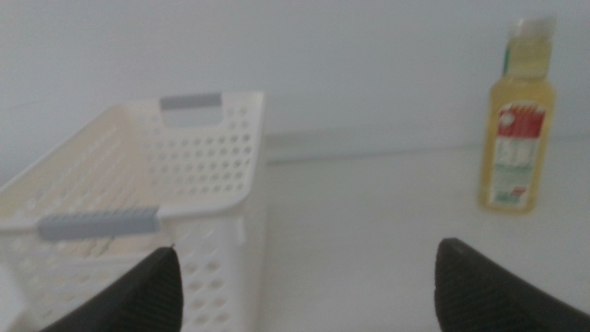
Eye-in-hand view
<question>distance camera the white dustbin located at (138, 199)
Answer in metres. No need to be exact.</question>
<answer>About 0.52 m</answer>
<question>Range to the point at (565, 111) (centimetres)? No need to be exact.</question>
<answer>About 64 cm</answer>
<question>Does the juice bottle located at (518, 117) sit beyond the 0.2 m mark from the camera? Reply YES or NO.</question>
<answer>YES</answer>
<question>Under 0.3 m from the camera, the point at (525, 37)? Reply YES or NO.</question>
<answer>NO</answer>
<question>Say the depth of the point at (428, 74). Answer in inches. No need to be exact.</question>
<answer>About 24 in</answer>
